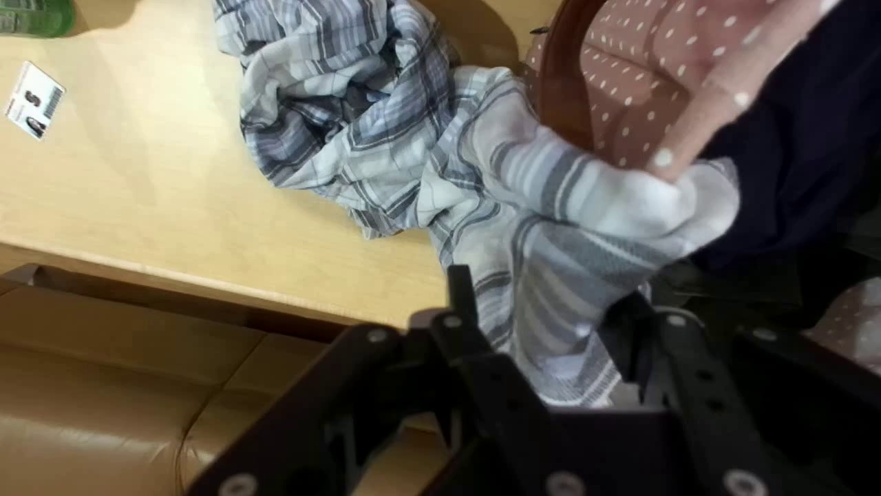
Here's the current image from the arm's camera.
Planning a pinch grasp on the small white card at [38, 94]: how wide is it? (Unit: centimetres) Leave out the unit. 5.6
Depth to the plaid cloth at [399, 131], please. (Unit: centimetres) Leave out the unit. 45.9
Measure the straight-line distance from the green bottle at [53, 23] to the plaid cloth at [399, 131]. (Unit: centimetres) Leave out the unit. 43.0
